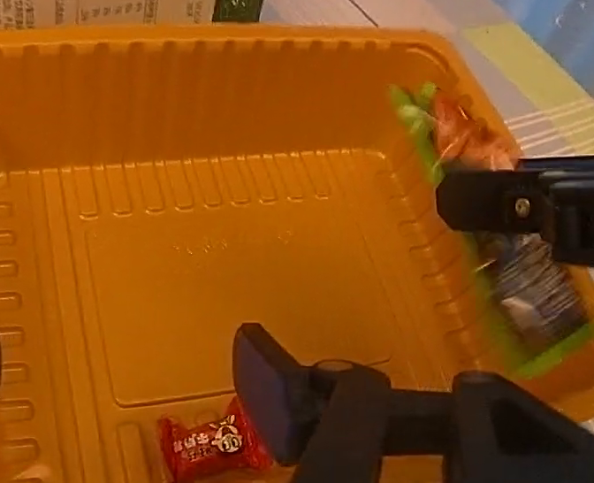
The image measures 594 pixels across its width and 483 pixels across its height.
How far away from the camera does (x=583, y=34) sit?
3.182 ft

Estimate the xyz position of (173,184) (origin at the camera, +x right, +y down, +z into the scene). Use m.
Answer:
(-0.059, -0.028, 0.314)

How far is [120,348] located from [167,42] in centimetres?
13.3

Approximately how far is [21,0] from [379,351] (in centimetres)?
24.0

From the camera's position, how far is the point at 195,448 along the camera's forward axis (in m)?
0.229

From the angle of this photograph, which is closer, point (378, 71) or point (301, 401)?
point (301, 401)

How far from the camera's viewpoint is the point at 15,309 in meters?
0.252

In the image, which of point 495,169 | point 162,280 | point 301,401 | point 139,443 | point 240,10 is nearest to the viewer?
point 301,401

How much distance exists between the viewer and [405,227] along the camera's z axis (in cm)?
34.6

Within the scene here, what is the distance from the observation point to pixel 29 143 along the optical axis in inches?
11.11

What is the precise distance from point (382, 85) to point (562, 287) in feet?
0.526

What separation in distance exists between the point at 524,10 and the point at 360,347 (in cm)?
69.4

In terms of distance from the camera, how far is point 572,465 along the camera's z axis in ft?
0.250

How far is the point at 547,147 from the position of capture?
0.435 metres

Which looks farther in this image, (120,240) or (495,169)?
(120,240)

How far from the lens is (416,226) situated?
0.348 metres

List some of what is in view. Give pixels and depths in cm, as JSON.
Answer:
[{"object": "small red wrapped candy", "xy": [212, 444], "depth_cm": 23.1}, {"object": "packet", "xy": [464, 139], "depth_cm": 22.3}]

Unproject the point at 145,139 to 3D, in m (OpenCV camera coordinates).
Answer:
(-0.072, -0.049, 0.307)
